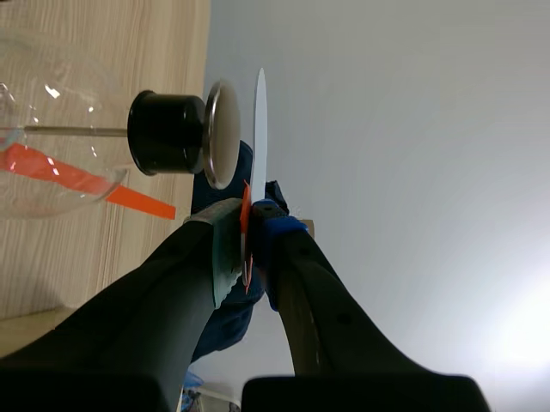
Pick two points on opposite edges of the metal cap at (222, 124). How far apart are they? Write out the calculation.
True span ≈ 4.6 cm
Opposite edges: (217, 188), (226, 82)
Span in the image = √((226 - 217)² + (188 - 82)²) = 106 px
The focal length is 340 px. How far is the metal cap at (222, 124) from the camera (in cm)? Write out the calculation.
Depth = focal length · true span / span in the image = 340 · 4.6 / 106 = 14.8 cm
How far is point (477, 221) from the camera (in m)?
1.119
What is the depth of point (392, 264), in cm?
126.1
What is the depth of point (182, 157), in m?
0.145
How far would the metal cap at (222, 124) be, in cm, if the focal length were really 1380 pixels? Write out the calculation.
Depth = focal length · true span / span in the image = 1380 · 4.6 / 106 = 59.9 cm
